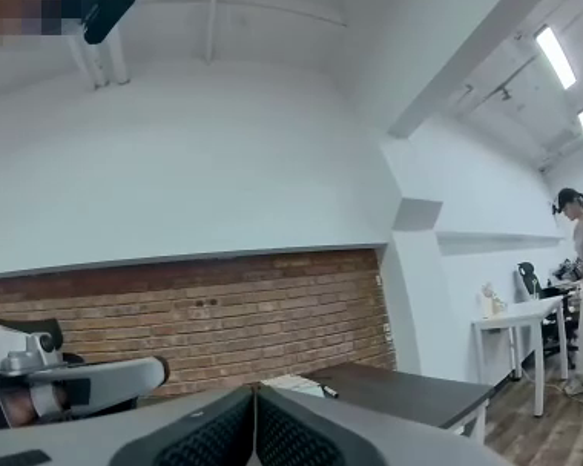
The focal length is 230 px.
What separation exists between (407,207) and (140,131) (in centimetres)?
166.2

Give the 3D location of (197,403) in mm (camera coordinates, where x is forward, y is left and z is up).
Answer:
(78, 40, -74)

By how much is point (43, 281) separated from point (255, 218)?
4.056ft

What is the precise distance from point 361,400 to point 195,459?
0.83 meters

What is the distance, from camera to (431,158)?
196.7 centimetres

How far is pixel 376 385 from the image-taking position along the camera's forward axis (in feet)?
2.55

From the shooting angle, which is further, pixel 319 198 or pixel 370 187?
pixel 370 187

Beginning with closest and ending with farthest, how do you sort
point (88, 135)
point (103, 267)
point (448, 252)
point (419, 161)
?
point (103, 267), point (88, 135), point (419, 161), point (448, 252)

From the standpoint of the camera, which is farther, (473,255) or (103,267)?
(473,255)

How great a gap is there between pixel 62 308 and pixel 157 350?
578 millimetres

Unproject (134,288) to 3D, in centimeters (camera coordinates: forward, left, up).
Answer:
(98.4, 79.4, -26.6)

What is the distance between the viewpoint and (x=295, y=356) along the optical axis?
1.11 meters

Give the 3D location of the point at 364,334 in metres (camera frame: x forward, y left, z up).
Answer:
(1.287, -0.451, -0.597)

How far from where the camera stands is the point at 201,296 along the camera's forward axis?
1083mm

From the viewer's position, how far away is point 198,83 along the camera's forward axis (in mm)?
1500

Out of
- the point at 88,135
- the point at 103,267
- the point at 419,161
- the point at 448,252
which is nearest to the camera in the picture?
the point at 103,267

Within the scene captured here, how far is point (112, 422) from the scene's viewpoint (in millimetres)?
46

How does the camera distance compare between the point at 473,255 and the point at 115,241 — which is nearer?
the point at 115,241

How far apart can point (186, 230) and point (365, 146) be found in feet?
4.16

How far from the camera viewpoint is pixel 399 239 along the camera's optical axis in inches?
54.88

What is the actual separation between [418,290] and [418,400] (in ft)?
2.68

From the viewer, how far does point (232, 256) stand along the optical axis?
3.985 feet

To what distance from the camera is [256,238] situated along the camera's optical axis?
3.806 feet
